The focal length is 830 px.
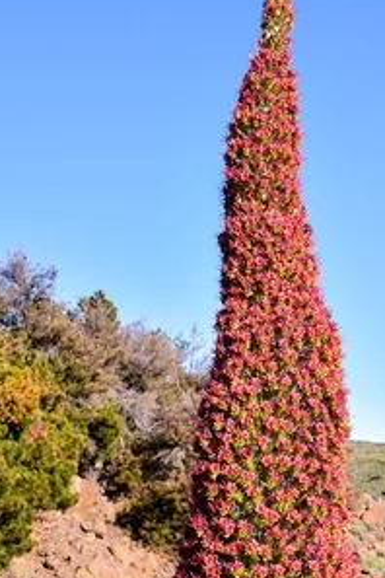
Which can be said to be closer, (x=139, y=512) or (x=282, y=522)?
(x=282, y=522)

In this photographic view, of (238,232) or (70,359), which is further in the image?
(70,359)

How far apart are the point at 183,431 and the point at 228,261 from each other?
45.0 ft

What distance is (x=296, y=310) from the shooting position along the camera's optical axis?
5.17 m

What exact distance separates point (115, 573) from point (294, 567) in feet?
34.2

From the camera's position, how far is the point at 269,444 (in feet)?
15.7

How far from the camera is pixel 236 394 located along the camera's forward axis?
4.93m

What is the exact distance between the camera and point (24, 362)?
60.5 ft

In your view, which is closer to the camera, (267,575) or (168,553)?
(267,575)

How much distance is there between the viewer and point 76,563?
45.8 ft

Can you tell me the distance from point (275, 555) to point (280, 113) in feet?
9.37

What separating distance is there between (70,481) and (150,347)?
7446 mm

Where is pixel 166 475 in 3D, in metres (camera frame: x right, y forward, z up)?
(-0.60, 18.44, -4.18)

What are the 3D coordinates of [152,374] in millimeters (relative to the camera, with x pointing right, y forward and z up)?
(-1075, 22526, -2314)

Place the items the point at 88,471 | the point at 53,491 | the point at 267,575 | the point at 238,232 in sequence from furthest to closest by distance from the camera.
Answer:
the point at 88,471 → the point at 53,491 → the point at 238,232 → the point at 267,575

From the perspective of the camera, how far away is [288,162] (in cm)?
555

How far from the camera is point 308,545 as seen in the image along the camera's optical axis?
4640mm

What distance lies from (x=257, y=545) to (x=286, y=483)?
1.35 ft

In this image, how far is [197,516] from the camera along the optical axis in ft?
15.7

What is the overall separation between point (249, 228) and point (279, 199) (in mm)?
298

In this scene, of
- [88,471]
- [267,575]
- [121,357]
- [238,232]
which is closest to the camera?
[267,575]

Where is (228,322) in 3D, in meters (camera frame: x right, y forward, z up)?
(0.22, 5.20, -0.21)

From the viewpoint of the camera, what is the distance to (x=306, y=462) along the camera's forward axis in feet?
15.8
